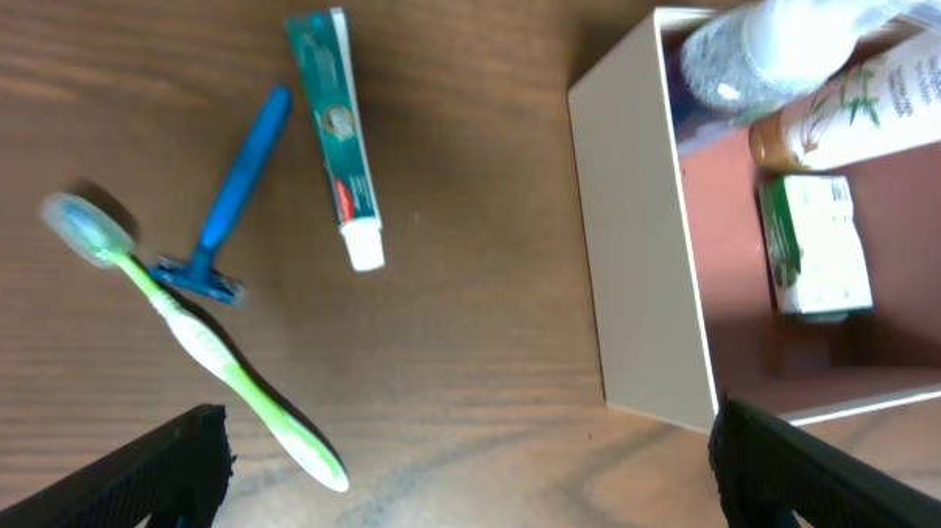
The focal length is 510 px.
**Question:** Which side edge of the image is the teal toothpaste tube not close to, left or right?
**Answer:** Right

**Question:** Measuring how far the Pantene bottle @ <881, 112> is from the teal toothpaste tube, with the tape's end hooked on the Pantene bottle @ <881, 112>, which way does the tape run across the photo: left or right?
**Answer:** Left

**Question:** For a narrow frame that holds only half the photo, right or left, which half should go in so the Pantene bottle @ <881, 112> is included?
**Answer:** Right

